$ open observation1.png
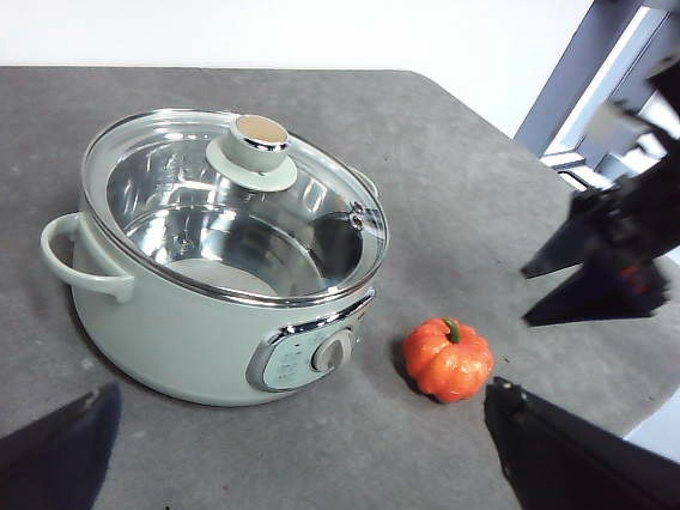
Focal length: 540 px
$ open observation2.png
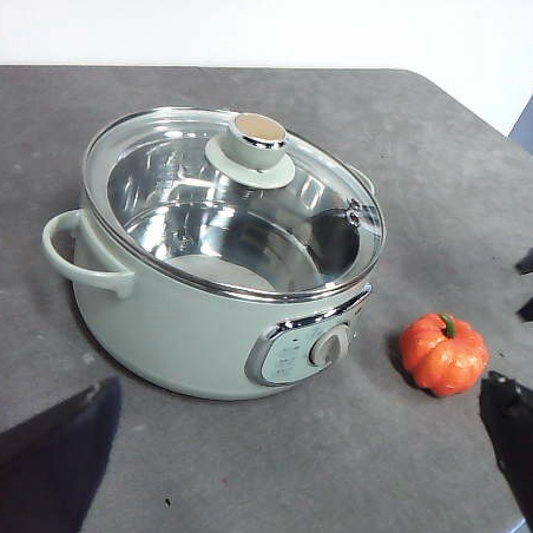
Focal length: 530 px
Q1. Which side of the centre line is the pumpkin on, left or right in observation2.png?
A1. right

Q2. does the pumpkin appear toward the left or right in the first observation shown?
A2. right

